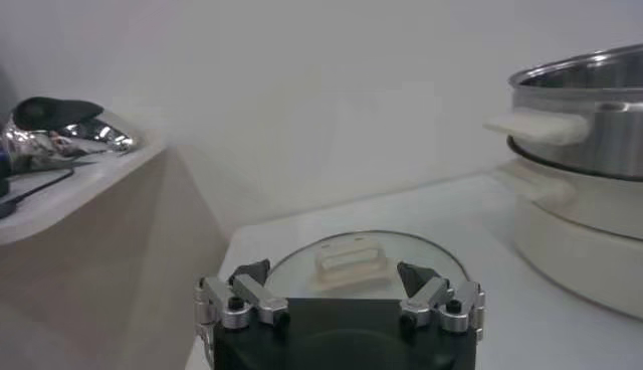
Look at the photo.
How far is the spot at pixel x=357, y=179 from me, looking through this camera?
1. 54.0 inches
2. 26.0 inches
2
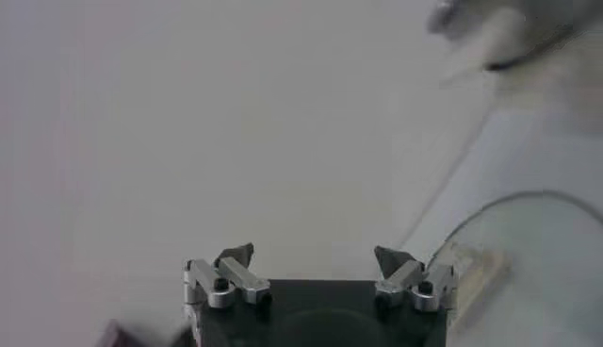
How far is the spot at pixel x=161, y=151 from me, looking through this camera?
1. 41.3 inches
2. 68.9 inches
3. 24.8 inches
3
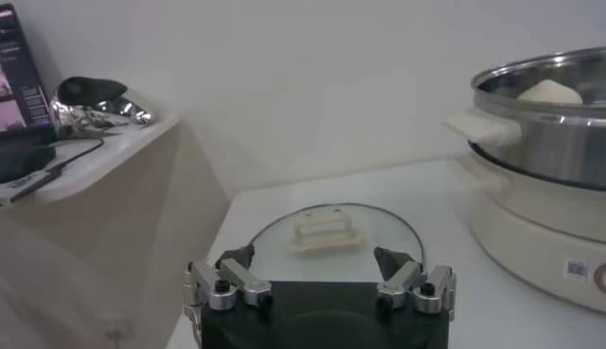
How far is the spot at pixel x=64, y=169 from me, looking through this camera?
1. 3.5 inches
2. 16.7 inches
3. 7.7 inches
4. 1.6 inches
2
